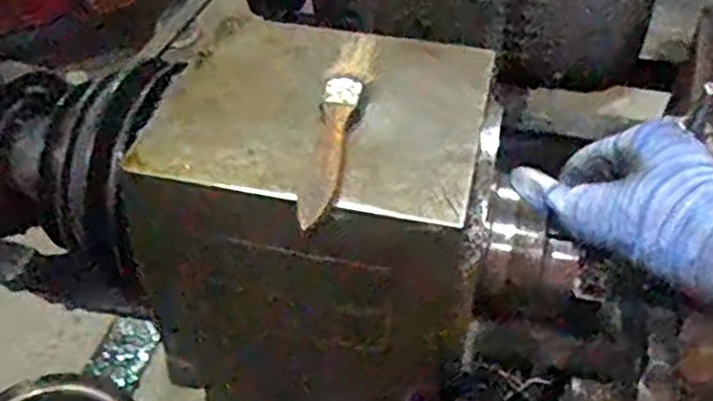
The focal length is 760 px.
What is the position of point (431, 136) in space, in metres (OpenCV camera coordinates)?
(0.039, -0.033, 0.394)

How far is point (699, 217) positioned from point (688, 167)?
0.03 metres

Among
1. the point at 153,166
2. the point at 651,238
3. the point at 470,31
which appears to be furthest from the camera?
the point at 470,31

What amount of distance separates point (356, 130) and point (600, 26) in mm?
353

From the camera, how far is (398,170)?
0.38 m

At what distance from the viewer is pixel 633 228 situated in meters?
0.34

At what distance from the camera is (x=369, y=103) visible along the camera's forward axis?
0.41 meters

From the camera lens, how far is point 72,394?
0.56m

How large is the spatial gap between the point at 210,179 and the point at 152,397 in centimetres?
28.6

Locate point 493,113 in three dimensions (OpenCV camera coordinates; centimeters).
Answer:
(7.4, -4.7, 41.3)

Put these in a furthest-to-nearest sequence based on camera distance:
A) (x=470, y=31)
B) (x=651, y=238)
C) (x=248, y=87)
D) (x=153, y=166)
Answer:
(x=470, y=31), (x=248, y=87), (x=153, y=166), (x=651, y=238)

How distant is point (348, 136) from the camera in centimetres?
39.2

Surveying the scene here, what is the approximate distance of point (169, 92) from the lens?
16.76 inches

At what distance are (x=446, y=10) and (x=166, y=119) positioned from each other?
1.003ft

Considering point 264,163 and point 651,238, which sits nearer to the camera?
point 651,238

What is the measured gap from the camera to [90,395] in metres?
0.56

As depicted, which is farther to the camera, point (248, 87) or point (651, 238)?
point (248, 87)

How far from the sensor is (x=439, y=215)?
355 mm

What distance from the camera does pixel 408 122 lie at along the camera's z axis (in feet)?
1.32

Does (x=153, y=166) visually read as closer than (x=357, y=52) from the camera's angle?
Yes

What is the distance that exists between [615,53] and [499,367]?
0.33 meters

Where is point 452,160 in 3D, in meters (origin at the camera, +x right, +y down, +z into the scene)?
(0.048, -0.020, 0.379)

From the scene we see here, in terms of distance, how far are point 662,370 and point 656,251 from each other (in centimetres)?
11.0
